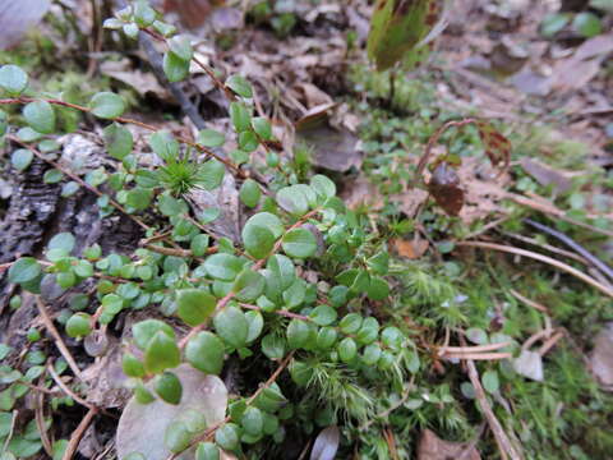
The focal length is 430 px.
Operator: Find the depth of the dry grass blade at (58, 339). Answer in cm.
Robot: 12.4 cm
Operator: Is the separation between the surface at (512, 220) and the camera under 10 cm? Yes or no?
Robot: no
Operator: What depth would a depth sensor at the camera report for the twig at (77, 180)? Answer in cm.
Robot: 13.4 cm
